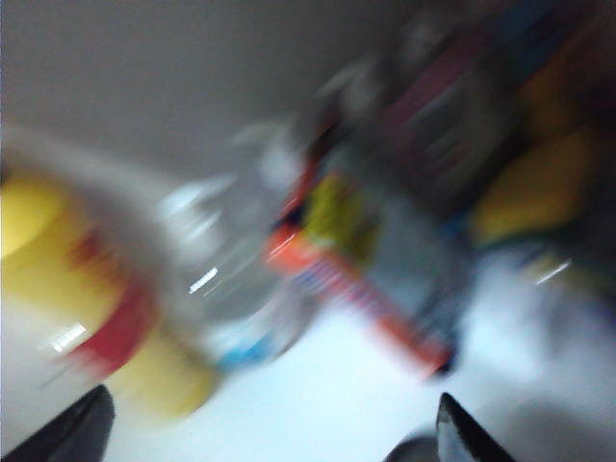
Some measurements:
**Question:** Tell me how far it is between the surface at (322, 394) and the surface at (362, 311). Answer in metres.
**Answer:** It's about 0.077 m.

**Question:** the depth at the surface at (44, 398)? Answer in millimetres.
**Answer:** Approximately 308 mm.

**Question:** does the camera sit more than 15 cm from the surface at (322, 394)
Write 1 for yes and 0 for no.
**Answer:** 1

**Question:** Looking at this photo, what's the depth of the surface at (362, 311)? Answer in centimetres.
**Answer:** The depth is 27.4 cm.

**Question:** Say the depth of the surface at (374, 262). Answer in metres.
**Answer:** Somewhere near 0.275 m.

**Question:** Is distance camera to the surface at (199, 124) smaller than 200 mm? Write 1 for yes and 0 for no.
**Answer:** 0

